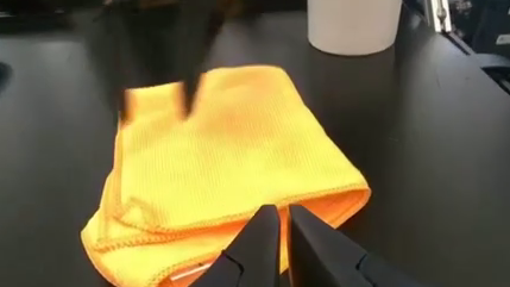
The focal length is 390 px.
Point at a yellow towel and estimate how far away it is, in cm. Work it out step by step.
Pixel: (235, 158)
Edges: (88, 223), (316, 122)
Span in pixels = sqrt((316 - 88)^2 + (223 - 122)^2) = 249 px
Physical span ≈ 16.1 cm
Distance = focal length * physical span / span in pixels = 390 * 16.1 / 249 = 25.2 cm
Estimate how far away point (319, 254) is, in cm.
7.5
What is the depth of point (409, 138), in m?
0.286
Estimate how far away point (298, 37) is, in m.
0.437
